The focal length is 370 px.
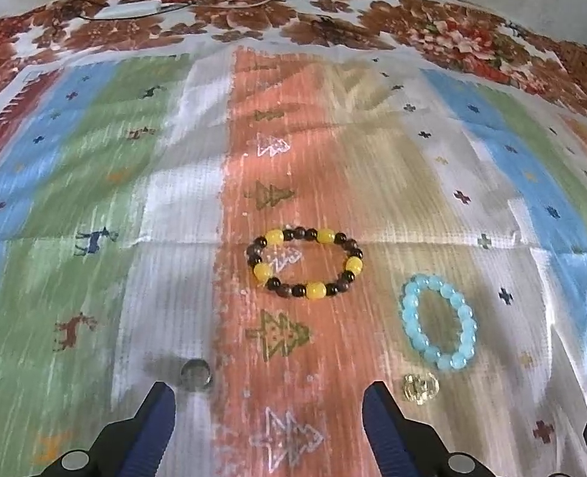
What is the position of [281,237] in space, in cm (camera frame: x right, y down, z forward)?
(-0.9, -0.1, 28.9)

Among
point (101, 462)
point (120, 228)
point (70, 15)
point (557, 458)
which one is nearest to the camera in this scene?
point (101, 462)

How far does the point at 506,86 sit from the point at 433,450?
77.9cm

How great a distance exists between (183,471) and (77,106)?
17.84 inches

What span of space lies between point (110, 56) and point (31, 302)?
0.48 m

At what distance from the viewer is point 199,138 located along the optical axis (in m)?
0.37

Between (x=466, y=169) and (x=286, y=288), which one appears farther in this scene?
(x=466, y=169)

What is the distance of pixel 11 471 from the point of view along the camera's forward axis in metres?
0.14

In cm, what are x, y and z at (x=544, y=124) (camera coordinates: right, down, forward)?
(45.9, -22.7, 55.3)

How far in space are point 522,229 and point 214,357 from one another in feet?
1.04

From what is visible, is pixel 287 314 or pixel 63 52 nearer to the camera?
pixel 287 314

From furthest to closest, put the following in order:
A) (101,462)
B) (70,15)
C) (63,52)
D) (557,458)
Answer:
(70,15) → (63,52) → (557,458) → (101,462)

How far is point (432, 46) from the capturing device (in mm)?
670

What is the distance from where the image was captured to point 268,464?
7.01 inches

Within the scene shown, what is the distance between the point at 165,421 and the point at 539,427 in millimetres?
256

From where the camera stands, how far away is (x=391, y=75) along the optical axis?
537mm

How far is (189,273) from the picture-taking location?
0.26 meters

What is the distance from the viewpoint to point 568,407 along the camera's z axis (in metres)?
0.21

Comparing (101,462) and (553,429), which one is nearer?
(101,462)

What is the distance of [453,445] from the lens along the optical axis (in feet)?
0.64

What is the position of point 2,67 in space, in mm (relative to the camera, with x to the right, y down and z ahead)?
(-552, -371, 512)

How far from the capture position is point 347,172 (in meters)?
0.36

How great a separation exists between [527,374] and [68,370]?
0.33 m
